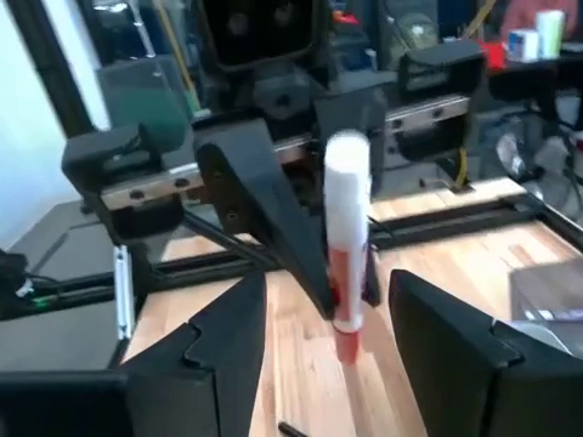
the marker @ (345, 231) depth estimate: 9.2cm.
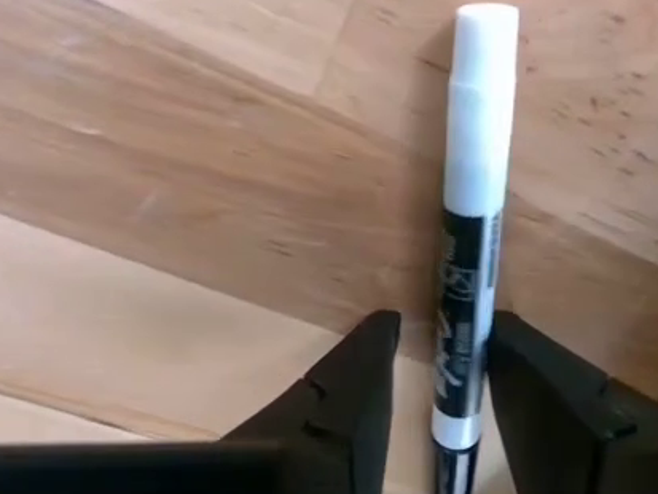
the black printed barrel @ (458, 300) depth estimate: 8.9cm.
